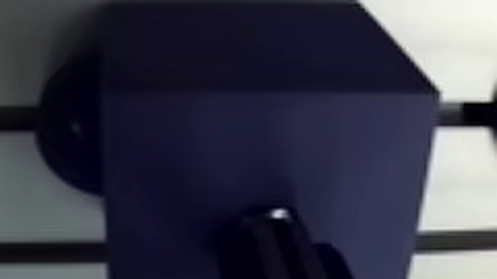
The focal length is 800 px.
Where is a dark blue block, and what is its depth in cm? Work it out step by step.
Pixel: (270, 100)
Endpoints: (103, 172), (430, 148)
Size in the image = sqrt((430 - 103)^2 + (172 - 148)^2) = 328 px
Real size: about 7.3 cm
Distance from the camera = focal length * real size / size in the image = 800 * 7.3 / 328 = 17.8 cm
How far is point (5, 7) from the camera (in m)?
0.226
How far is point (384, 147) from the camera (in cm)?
17.1
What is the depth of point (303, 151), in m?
0.171
